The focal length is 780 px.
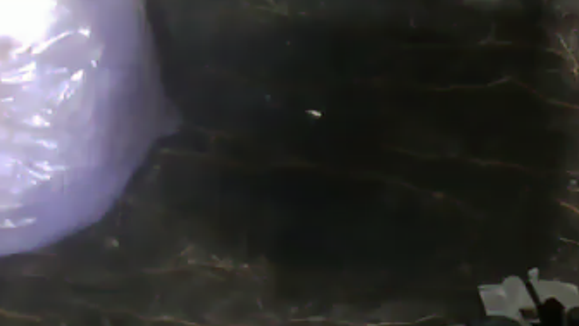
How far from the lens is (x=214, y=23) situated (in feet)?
1.327

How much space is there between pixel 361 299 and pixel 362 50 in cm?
14.4

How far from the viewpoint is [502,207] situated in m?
0.421

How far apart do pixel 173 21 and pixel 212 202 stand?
0.331ft

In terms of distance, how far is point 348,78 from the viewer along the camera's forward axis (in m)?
0.406

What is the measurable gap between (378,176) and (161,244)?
0.417 feet

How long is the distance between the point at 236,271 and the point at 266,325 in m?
0.037

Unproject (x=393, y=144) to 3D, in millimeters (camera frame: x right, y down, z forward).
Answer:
(56, -10, 415)

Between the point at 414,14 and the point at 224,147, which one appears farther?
the point at 224,147

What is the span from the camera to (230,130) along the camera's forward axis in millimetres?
423

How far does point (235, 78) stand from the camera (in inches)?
16.27

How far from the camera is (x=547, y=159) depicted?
0.407 metres

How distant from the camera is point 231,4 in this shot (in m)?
0.400

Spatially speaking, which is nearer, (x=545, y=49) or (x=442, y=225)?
(x=545, y=49)

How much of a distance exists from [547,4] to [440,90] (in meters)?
0.070

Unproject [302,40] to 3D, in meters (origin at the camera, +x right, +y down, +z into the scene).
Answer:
(0.006, -0.063, 0.402)

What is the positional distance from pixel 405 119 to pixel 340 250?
85mm

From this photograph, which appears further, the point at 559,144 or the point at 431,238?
the point at 431,238

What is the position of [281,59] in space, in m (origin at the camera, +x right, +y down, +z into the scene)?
(-0.004, -0.054, 0.406)

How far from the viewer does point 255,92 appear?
0.414 m

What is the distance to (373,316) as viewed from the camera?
0.451 m
